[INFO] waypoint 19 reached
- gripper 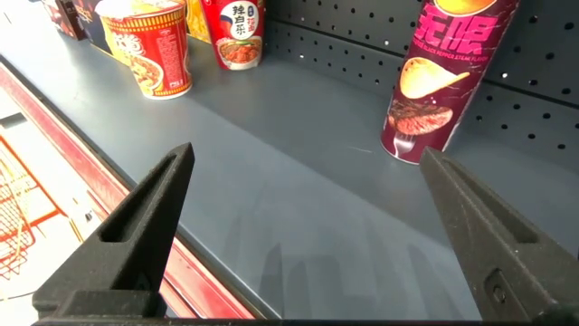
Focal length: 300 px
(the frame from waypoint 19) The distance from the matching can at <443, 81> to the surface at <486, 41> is 39 mm.
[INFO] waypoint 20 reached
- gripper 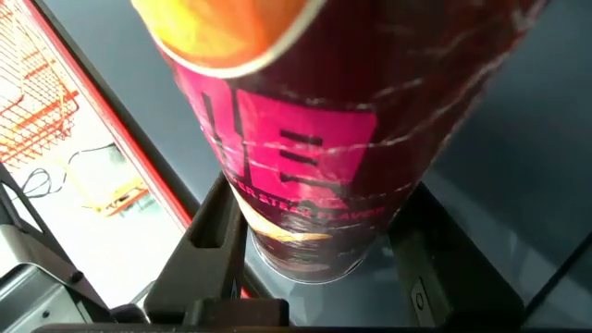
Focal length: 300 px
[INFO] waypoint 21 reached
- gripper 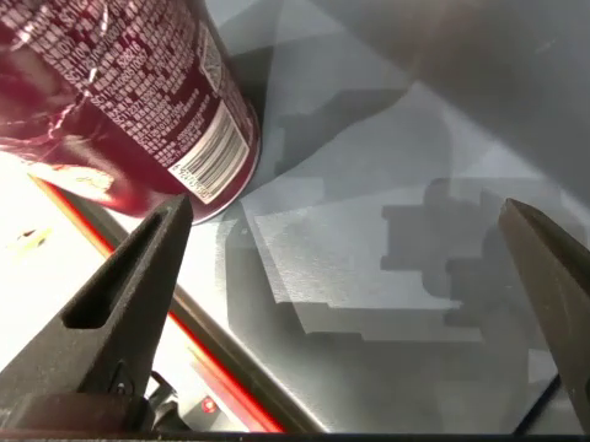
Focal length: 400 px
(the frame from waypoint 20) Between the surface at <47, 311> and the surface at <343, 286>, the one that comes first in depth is the surface at <343, 286>.
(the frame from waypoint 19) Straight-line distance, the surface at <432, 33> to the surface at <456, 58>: 26 mm.
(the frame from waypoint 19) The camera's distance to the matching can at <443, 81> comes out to 242 mm.
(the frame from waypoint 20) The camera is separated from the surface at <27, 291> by 281 mm.
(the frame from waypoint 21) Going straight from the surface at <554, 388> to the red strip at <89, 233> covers 187 mm.
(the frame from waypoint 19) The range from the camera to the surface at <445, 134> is 281 mm.
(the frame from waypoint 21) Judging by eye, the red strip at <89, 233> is 172 mm from the camera.
